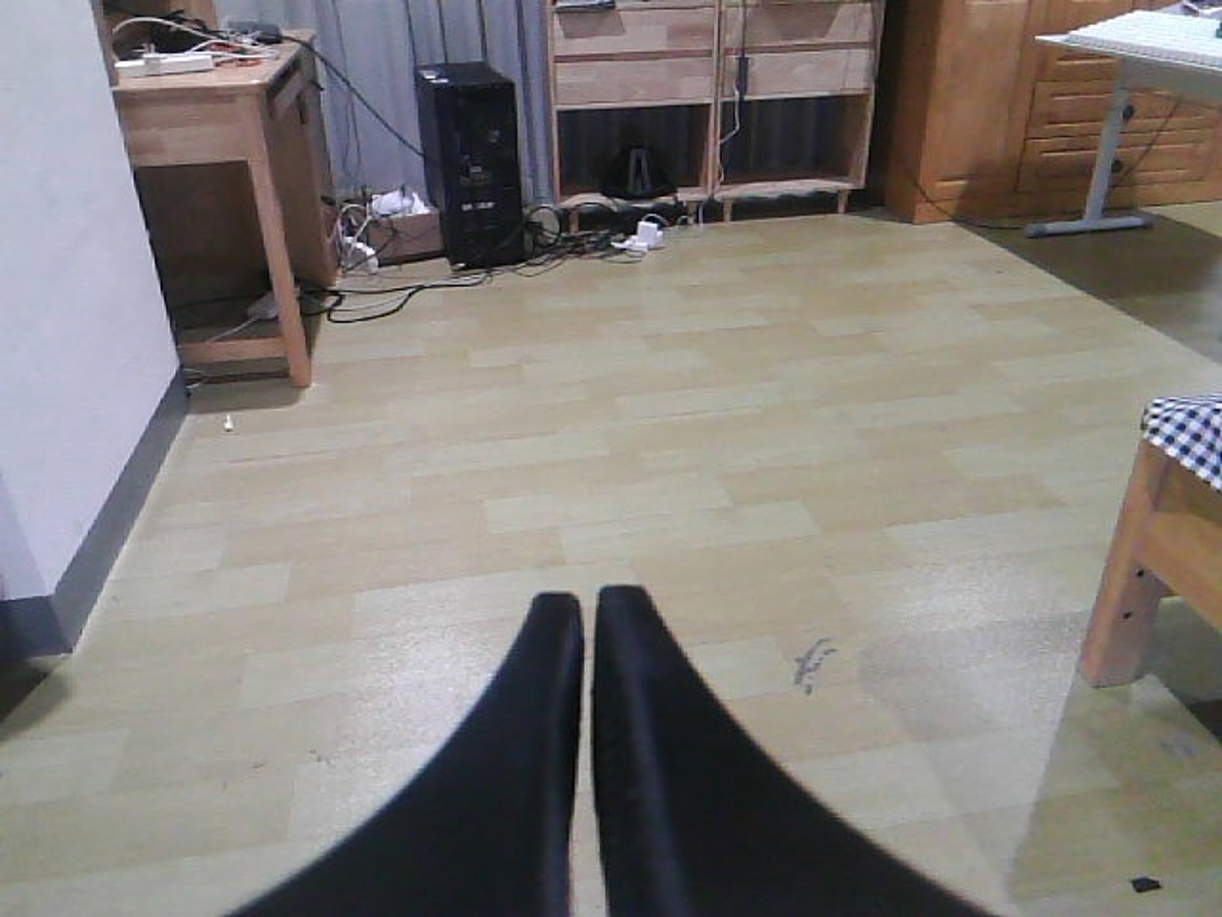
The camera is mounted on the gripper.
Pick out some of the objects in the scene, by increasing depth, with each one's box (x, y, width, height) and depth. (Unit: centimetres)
- wooden bench: [1079, 395, 143, 291]; 119.8 cm
- wooden desk: [113, 44, 223, 342]; 216.6 cm
- white power adapter: [246, 290, 33, 31]; 276.5 cm
- black computer tower: [416, 63, 107, 204]; 288.8 cm
- white power adapter: [340, 237, 40, 36]; 312.8 cm
- wooden drawer unit: [552, 4, 164, 59]; 316.4 cm
- wooden drawer unit: [554, 57, 160, 52]; 326.3 cm
- white power adapter: [613, 218, 51, 36]; 327.1 cm
- wooden cabinet: [546, 0, 338, 208]; 331.8 cm
- wooden drawer unit: [722, 48, 151, 51]; 334.2 cm
- wooden cabinet: [880, 0, 342, 222]; 334.6 cm
- wooden drawer unit: [1027, 80, 189, 59]; 338.3 cm
- gray curtain: [216, 0, 336, 201]; 338.9 cm
- black bag: [600, 145, 76, 56]; 341.4 cm
- wooden drawer unit: [1018, 130, 194, 63]; 347.8 cm

